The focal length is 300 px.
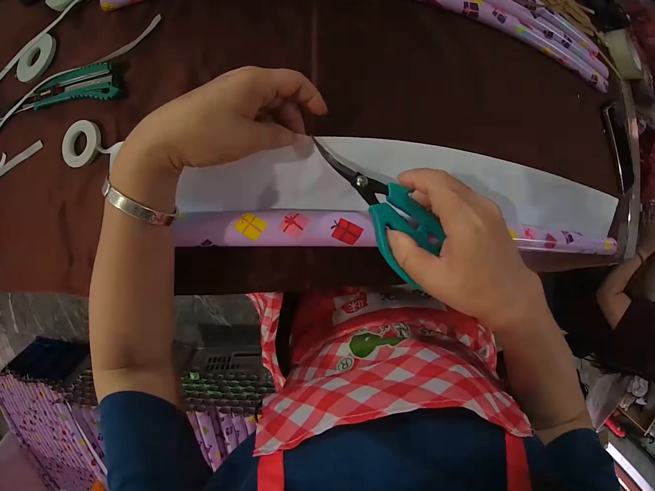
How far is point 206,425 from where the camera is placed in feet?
1.80

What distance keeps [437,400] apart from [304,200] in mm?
193

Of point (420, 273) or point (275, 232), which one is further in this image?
point (275, 232)

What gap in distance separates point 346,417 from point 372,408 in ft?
0.05

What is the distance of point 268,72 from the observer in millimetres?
179

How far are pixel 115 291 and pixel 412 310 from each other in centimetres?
32.5

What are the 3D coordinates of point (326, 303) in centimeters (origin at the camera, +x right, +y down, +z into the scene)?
(-0.1, 8.0, 40.9)

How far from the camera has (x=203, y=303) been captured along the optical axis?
3.490 ft

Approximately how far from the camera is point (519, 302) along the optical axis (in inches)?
7.61

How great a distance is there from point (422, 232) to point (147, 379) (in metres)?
0.25

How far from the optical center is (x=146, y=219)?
172mm

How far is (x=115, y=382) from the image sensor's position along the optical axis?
6.67 inches

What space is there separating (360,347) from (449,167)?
0.652ft

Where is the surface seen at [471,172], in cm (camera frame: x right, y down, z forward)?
(14.6, -7.6, 27.5)

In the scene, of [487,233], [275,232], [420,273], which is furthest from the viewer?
[275,232]

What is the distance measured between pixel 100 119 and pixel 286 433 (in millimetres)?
331

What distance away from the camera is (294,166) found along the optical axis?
0.25 m

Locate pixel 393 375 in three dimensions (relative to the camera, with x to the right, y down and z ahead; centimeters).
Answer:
(5.0, 9.4, 20.2)

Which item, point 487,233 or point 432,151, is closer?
point 487,233

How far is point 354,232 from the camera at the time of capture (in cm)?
25.5

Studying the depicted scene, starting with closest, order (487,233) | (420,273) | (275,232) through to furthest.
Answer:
(487,233) → (420,273) → (275,232)

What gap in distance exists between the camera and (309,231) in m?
0.25
